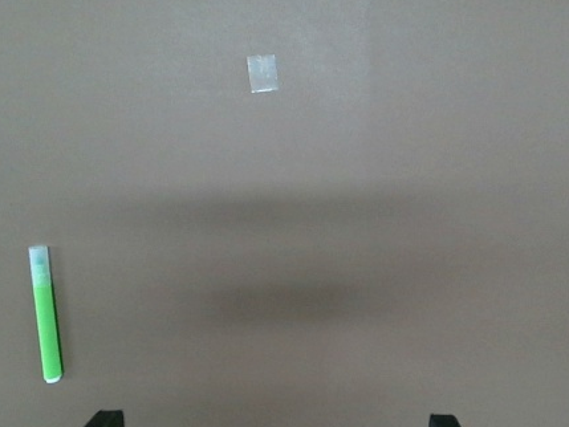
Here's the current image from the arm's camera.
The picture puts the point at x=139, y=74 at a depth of 45 cm.
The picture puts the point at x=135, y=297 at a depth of 48 cm.
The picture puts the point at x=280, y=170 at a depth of 46 cm.
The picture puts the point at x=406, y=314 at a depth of 49 cm.
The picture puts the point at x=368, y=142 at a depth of 46 cm.
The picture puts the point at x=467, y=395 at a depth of 50 cm.
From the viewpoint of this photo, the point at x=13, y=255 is 48 cm away.
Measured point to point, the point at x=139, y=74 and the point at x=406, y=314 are 33 cm apart.
